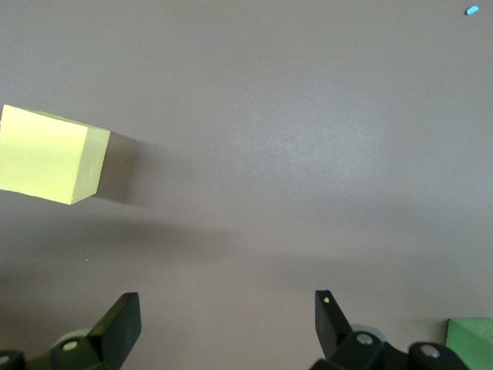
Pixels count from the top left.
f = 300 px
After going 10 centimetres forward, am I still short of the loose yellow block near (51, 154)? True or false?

false

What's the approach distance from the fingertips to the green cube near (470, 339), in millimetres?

Approximately 166 millimetres.

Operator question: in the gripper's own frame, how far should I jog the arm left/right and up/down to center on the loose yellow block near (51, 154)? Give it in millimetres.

You'd move 141 millimetres to the left and 76 millimetres up.

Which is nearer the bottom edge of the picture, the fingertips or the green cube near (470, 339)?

The green cube near (470, 339) is closer to the bottom edge than the fingertips.

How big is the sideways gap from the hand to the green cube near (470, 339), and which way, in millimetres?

From here, 273 millimetres to the right.

